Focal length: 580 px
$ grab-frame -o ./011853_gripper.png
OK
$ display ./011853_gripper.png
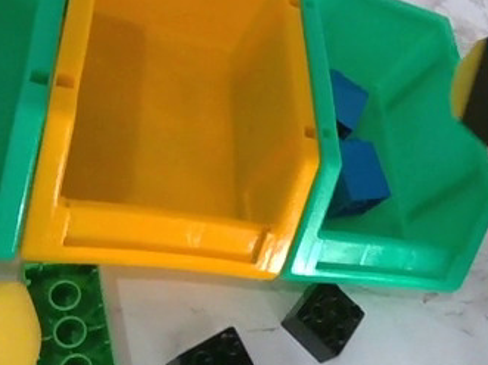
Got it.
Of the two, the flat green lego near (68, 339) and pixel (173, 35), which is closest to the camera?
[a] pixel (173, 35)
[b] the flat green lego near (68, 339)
b
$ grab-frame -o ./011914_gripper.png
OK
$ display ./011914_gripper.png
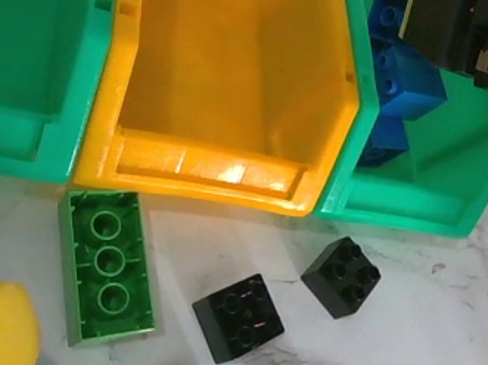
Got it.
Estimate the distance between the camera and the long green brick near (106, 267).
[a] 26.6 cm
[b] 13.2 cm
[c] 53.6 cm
a
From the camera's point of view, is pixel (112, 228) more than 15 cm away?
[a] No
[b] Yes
b
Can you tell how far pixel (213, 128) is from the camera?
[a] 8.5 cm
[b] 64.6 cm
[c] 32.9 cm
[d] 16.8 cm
c
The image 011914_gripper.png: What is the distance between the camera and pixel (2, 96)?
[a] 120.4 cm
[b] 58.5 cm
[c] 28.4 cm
c
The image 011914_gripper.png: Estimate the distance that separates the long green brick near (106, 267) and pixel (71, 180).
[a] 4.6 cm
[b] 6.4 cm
a
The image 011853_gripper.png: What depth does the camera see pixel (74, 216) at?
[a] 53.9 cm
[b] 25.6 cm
b
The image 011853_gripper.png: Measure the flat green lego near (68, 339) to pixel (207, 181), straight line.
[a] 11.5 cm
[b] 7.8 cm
a
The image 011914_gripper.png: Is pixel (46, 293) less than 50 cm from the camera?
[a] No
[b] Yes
b
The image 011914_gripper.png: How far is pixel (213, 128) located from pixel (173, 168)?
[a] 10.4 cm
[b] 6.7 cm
b
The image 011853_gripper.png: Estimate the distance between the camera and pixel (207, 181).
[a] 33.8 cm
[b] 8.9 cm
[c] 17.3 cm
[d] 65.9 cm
a
